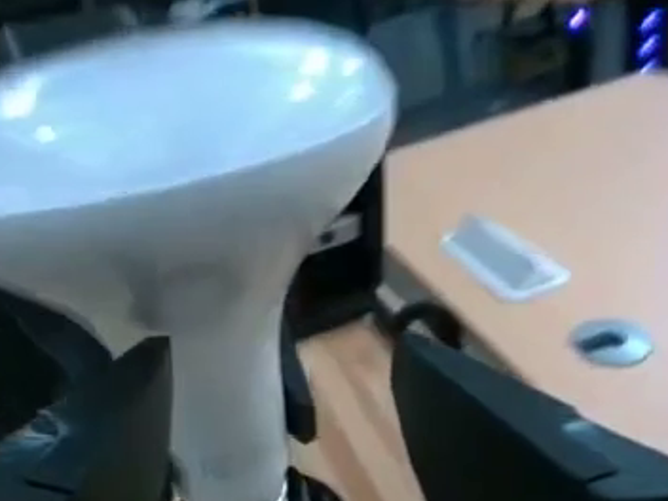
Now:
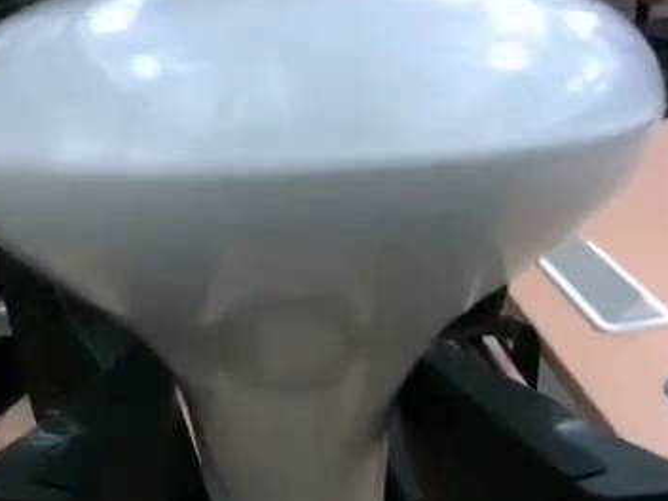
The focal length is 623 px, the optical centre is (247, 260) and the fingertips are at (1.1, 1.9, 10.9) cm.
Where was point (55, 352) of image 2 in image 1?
[22, 367]
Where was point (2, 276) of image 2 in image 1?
out of view
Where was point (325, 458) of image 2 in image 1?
[229, 381]
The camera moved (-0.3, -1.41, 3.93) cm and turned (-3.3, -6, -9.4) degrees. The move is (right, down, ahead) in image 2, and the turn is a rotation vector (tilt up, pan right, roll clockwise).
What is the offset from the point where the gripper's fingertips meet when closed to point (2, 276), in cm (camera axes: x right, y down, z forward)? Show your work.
In image 1: out of view, so can't triangulate
Estimated depth ≈ 14.8 cm
Right of the camera = (x − centre x) × depth / focal length = (2 − 247) × 14.8 / 623 = -5.8 cm
Down from the camera = (y − centre y) × depth / focal length = (276 − 260) × 14.8 / 623 = 0.4 cm
Offset = (right, down, depth) − fingertips = (-5.8, 0.4, 14.8) − (1.1, 1.9, 10.9) = (-6.9, -1.5, 3.9) cm
Is that point where the fingertips would close? no
